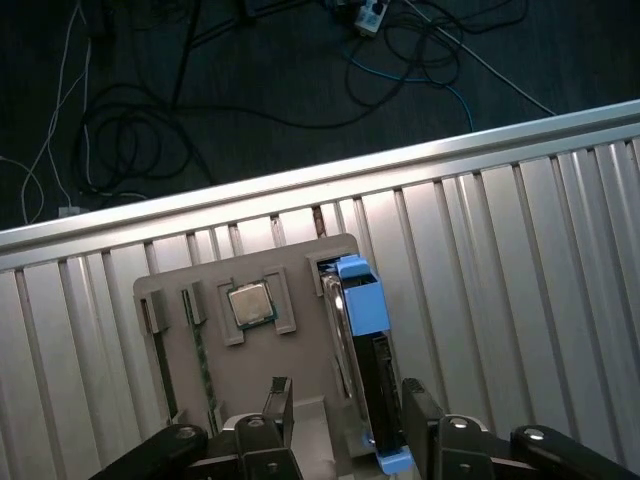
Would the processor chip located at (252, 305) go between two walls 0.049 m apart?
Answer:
Yes
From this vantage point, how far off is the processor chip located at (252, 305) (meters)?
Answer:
0.347 m
